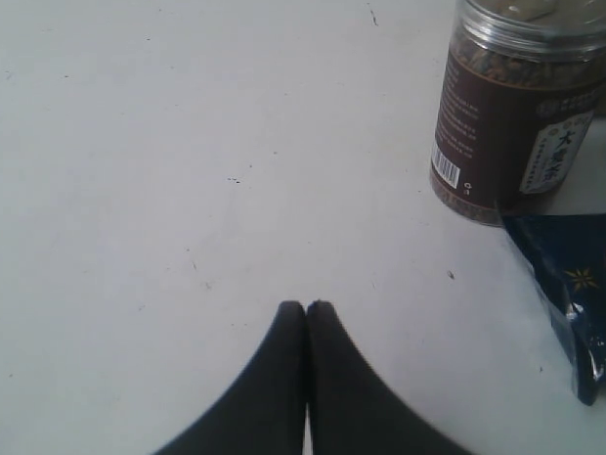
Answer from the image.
Weighing the point at (357, 395) against the dark jar @ (515, 113) for camera distance, the nearer is the point at (357, 395).
In camera coordinates, the spaghetti pack @ (575, 307) has a depth of 8.4 inches.
Looking through the camera, the point at (574, 56) is about 7.4 inches away.
Along the camera's viewing axis, the point at (90, 184) is 12.6 inches out.
